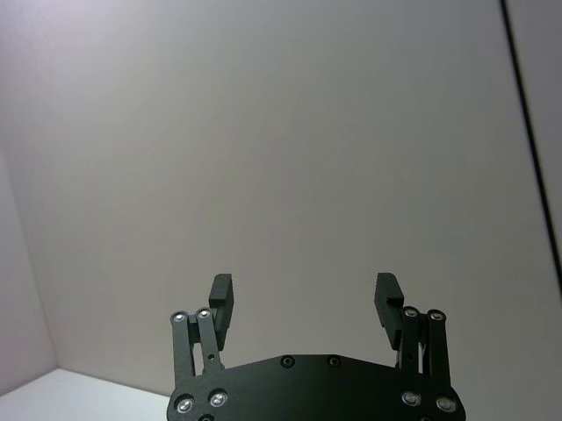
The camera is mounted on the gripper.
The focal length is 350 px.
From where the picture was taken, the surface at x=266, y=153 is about 382 mm away.
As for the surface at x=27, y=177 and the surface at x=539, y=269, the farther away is the surface at x=27, y=177.
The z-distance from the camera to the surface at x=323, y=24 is 323 mm.
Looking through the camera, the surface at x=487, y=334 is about 290 mm away.
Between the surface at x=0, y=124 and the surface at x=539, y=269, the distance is 981 mm.
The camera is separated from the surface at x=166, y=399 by 553 mm.
